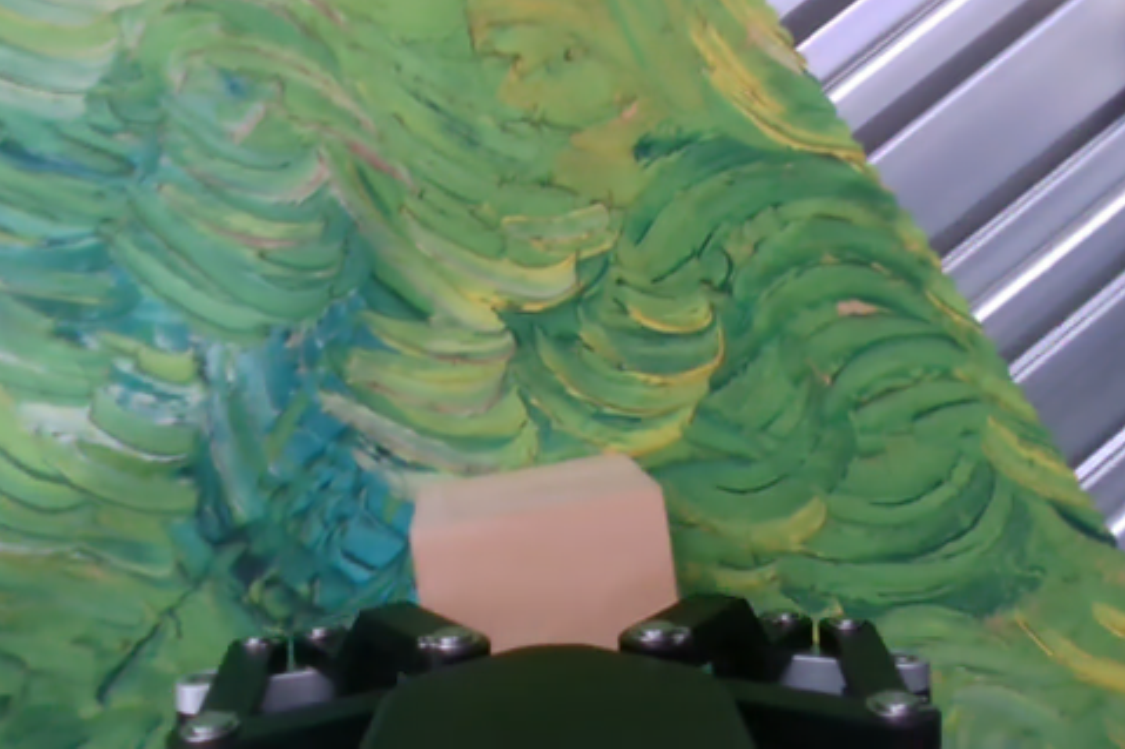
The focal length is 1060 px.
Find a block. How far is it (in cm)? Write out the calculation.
Pixel: (543, 538)
Edge pixels: (418, 580), (667, 542)
Size in the image = √((667 - 418)² + (580 - 542)²) = 252 px
Actual size ≈ 5.9 cm
Distance = focal length × actual size / size in the image = 1060 × 5.9 / 252 = 24.8 cm
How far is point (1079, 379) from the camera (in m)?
0.330
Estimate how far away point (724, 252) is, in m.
0.312
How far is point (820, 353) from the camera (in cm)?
31.6
